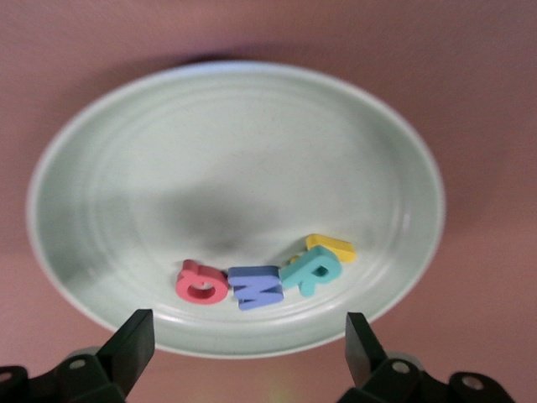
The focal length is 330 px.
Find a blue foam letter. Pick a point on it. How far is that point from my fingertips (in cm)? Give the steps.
Where the fingertips would meet: at (250, 328), depth ≈ 16.4 cm
Blue foam letter: at (317, 266), depth ≈ 18.6 cm
Forward = object depth − fingertip depth = 18.6 − 16.4 = 2.2 cm
Right of the fingertips ≈ 3.7 cm
Down from the fingertips ≈ -2.7 cm
Distance = √(forward² + right² + down²) = √(2.2² + 3.7² + (-2.7)²) = 5.1 cm
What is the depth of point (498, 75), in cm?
14.4
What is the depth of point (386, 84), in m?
0.14
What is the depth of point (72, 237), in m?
0.17
